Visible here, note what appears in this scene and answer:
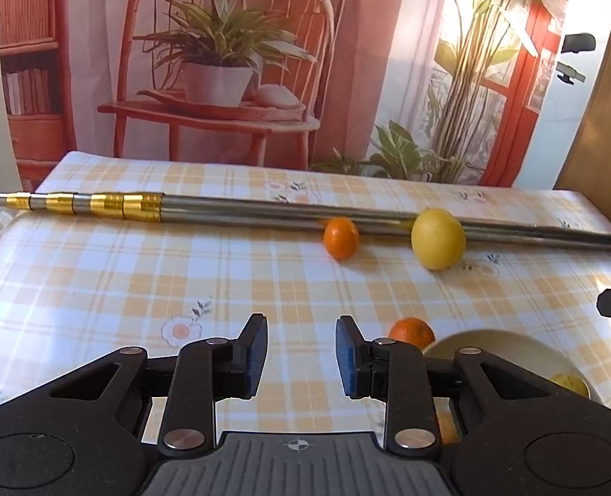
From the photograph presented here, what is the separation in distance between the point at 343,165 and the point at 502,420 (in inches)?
31.75

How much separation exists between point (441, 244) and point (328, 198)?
161mm

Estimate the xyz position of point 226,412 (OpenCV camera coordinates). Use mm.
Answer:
(-52, 109, 240)

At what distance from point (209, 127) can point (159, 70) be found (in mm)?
159

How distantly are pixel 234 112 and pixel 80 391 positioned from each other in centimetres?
74.0

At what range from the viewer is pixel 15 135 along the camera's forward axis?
710 millimetres

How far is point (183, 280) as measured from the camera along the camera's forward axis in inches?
12.88

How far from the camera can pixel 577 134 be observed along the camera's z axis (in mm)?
633

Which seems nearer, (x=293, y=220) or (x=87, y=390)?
(x=87, y=390)

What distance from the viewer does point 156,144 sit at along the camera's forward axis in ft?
2.548

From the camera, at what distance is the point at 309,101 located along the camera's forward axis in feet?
2.439

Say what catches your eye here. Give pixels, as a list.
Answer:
- cream bowl (511, 350)

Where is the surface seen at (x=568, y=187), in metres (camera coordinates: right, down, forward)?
(0.555, -0.121, 0.684)

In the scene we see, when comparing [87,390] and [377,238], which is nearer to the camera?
[87,390]

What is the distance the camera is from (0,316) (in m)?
0.252

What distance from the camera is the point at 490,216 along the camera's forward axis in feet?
1.647

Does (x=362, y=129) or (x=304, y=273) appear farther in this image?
(x=362, y=129)

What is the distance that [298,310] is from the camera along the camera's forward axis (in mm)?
323
